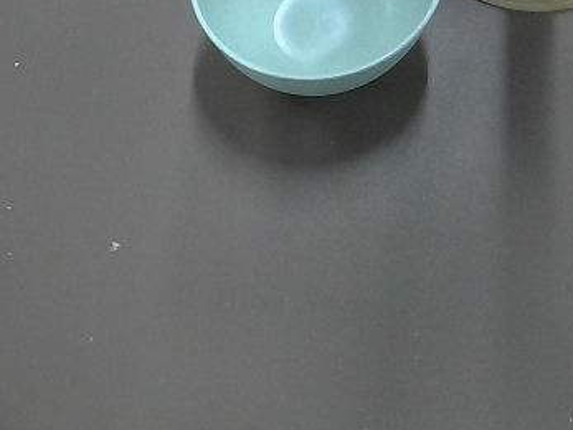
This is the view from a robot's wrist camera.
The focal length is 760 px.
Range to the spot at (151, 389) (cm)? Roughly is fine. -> ~40 centimeters
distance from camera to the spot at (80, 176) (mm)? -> ~438 millimeters
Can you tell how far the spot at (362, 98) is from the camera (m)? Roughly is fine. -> ~0.44 meters
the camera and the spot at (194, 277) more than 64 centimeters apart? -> no
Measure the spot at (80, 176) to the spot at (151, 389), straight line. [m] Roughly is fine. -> ~0.13 meters
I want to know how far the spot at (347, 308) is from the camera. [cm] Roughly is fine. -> ~40 centimeters
